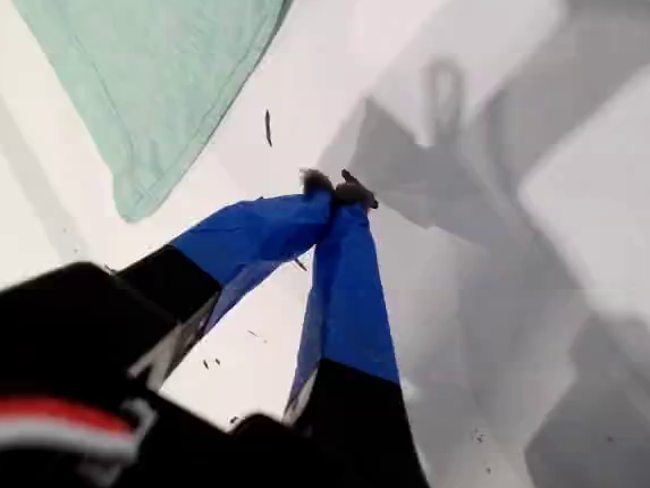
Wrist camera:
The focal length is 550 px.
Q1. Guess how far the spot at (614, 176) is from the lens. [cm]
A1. 13.0

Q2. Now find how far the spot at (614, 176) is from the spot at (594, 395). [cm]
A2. 5.7

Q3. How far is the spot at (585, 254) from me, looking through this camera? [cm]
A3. 13.8

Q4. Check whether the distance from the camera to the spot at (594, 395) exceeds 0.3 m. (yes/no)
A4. No.

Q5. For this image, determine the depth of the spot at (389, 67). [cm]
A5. 16.0

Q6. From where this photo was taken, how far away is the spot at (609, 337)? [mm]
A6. 139

